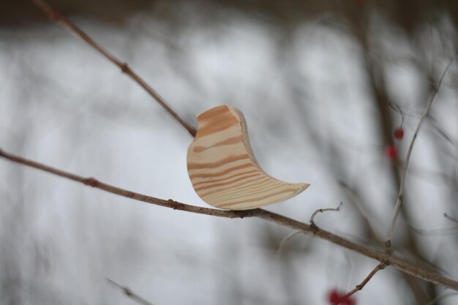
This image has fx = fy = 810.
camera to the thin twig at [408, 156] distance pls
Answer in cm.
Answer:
Depth: 55.9 centimetres.
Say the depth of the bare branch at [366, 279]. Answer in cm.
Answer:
53.6 centimetres.
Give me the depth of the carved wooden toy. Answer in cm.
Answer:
The depth is 55.8 centimetres.
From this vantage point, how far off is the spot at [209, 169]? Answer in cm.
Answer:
Depth: 56.5 centimetres.
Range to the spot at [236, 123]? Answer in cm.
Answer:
Approximately 55.4 centimetres.
